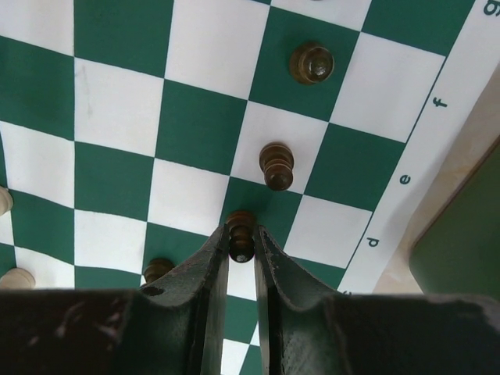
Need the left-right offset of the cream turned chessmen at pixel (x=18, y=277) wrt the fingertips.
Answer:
Left: 0.130 m
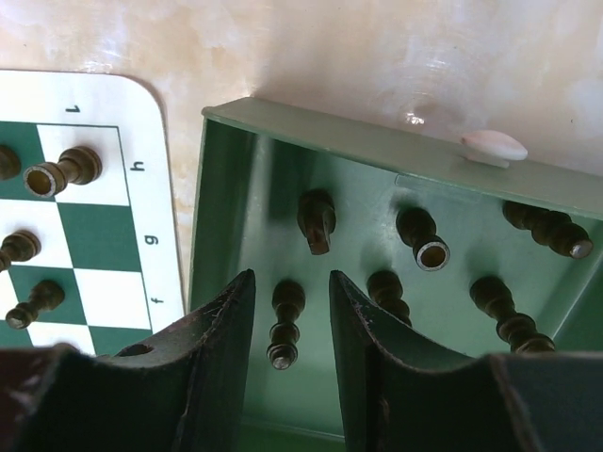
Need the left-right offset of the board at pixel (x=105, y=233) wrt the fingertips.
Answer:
Left: 0.094 m
